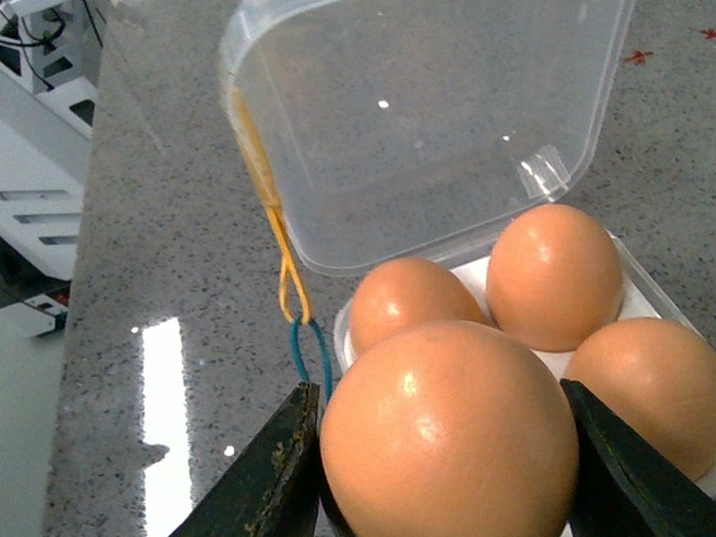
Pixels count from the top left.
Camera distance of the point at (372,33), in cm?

12.7 cm or so.

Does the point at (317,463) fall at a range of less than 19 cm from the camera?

yes

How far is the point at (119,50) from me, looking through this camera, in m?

It's about 0.480 m away.

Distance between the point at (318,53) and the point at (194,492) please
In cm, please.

approx 15.6 cm

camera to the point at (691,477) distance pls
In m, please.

I'd say 0.127 m.

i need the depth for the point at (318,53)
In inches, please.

Close to 4.9 in.

